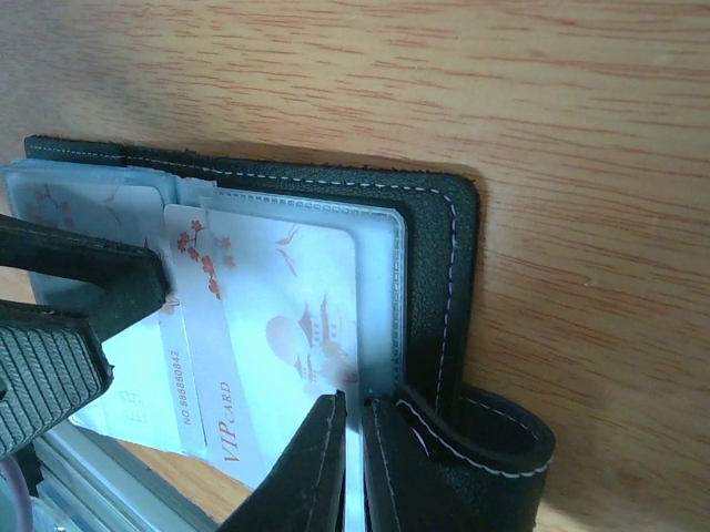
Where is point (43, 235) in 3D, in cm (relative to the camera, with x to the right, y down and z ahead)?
(-7.7, -0.7, 10.9)

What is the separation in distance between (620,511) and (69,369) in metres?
0.101

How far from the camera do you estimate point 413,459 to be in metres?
0.065

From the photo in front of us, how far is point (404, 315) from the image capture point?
83 millimetres

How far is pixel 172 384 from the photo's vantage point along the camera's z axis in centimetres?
12.9

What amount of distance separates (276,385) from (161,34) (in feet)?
0.287

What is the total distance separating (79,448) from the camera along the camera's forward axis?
233mm

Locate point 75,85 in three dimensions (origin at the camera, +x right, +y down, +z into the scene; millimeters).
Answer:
(-80, -52, 126)

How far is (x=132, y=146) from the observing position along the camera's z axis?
0.119m

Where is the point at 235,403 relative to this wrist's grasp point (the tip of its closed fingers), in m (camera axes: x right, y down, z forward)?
(-0.032, 0.004, 0.022)

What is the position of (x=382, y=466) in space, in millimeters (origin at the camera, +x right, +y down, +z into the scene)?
(5, 31, 66)

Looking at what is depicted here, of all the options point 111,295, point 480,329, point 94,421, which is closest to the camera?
point 480,329

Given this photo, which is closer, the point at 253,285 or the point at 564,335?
the point at 564,335

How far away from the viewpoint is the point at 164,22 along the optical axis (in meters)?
0.099

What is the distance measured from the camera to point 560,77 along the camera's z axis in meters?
0.062

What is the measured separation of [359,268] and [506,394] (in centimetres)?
3.7

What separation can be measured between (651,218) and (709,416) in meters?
0.032

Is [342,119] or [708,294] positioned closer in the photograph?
[708,294]

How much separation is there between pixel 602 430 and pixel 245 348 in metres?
0.078

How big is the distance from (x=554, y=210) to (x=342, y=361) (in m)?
0.051

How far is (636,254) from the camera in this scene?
6.4cm

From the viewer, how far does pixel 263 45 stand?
0.087m

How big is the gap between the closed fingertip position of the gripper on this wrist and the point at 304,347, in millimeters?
19

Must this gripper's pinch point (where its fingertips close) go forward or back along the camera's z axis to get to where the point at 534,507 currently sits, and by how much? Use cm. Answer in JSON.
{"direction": "back", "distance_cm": 2.2}

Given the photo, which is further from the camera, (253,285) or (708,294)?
(253,285)

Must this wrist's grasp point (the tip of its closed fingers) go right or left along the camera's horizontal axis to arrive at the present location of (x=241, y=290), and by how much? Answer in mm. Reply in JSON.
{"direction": "left", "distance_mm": 26}

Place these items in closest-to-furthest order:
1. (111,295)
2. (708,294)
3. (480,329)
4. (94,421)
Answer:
(708,294), (480,329), (111,295), (94,421)
